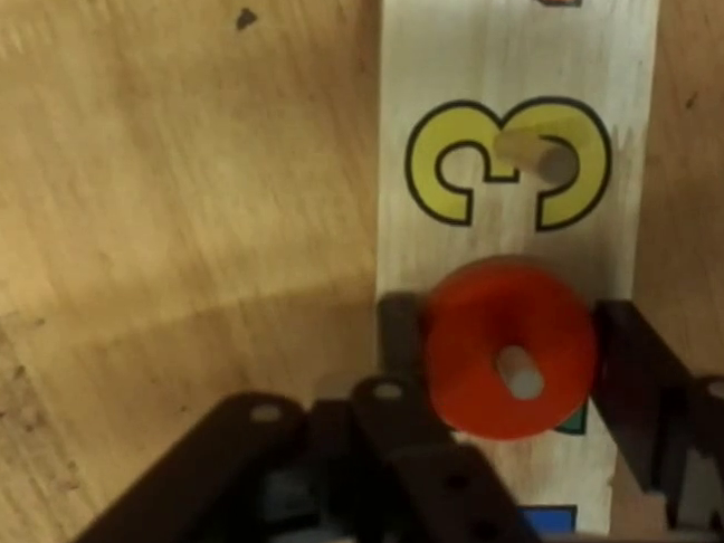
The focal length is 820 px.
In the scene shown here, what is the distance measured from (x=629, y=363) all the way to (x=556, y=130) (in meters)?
0.051

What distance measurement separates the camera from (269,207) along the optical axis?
0.573 ft

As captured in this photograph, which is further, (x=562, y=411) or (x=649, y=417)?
(x=562, y=411)

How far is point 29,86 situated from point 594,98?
0.116 metres

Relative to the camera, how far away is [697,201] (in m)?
0.179

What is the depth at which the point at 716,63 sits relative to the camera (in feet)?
0.561

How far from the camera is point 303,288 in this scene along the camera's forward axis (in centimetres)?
18.0

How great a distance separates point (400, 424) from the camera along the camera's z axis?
0.117 m

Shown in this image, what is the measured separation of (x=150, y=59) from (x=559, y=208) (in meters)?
0.090

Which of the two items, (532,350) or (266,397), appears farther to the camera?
(532,350)

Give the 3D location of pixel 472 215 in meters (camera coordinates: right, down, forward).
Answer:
(0.023, -0.012, 0.173)

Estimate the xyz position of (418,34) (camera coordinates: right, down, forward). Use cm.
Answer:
(1.1, -4.8, 16.2)

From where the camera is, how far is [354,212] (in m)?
0.176

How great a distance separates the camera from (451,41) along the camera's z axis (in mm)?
163

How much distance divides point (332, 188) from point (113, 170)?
0.046 metres

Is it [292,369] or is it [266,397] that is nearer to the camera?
[266,397]

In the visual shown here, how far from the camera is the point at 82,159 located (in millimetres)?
170

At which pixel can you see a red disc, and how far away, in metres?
[507, 303], 0.162 metres
